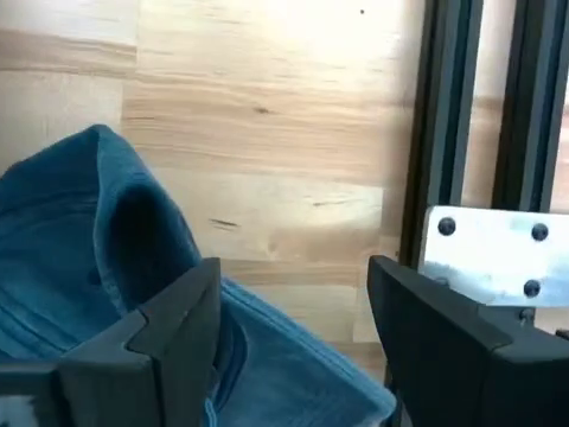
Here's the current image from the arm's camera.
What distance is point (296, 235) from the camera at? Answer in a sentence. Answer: Measured from the camera, point (296, 235) is 21.3 cm away.
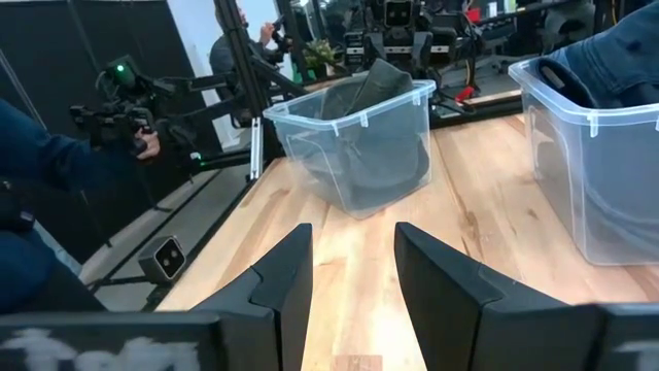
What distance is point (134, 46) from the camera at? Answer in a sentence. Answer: Measured from the camera, point (134, 46) is 297.0 cm away.
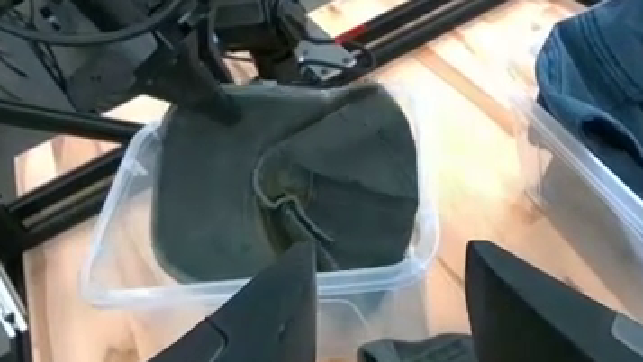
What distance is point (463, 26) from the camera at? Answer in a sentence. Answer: Measured from the camera, point (463, 26) is 74.3 cm away.
